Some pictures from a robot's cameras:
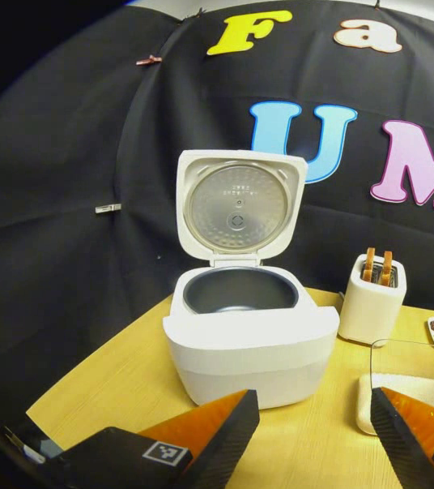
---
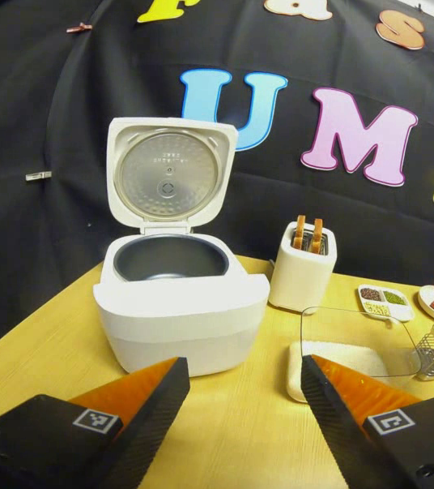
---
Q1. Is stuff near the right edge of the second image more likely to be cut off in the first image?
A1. yes

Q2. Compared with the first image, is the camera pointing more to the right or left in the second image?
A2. right

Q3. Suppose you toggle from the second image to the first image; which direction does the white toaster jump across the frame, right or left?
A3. right

